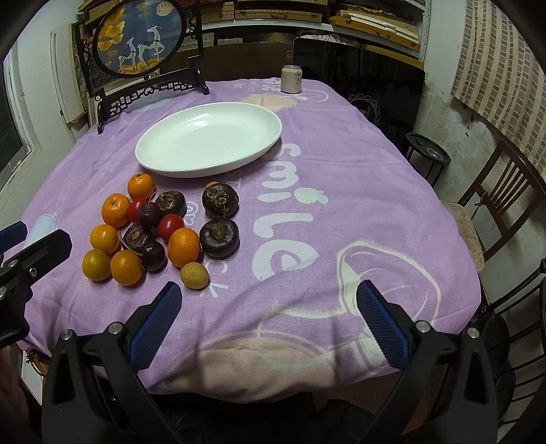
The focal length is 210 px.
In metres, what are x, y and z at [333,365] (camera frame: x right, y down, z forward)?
(0.050, 0.113, 0.134)

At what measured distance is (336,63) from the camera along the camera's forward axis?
226.2 cm

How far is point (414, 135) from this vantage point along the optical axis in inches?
44.89

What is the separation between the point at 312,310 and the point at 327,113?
0.448 m

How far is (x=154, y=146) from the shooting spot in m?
0.323

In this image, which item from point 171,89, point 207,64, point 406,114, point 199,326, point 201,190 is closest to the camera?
point 199,326

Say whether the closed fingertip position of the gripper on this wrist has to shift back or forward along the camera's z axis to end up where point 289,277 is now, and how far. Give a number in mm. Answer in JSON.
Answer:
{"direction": "forward", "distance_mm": 55}

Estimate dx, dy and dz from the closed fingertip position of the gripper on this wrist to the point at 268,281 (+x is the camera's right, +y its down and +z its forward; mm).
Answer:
(-4, 16, 57)

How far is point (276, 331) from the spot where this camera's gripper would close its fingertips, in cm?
5.5

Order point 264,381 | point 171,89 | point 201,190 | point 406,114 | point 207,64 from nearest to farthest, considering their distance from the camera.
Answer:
point 264,381, point 201,190, point 171,89, point 207,64, point 406,114

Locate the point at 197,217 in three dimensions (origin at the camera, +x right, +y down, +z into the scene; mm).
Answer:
(-88, -7, 240)

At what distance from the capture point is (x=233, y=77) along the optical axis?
107.0 centimetres

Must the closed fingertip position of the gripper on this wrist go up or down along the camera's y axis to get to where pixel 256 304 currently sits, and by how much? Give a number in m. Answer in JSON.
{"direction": "down", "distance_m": 0.032}

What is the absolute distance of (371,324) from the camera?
0.282ft

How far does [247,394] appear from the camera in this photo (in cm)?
12.7

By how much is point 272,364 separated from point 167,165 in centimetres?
30.5

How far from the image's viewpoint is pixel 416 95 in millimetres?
1041

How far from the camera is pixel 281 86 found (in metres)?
0.566

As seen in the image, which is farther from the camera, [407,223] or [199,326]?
[407,223]

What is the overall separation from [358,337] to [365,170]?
0.802 feet

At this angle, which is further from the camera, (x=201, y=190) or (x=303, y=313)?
(x=201, y=190)

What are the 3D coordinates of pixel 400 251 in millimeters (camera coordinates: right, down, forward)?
(145, 32, 202)

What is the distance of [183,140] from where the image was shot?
347 millimetres

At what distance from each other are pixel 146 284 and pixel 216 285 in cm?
7.6

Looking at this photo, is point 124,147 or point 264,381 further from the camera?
point 124,147

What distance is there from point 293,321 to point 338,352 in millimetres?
47

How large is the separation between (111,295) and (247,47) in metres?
1.372
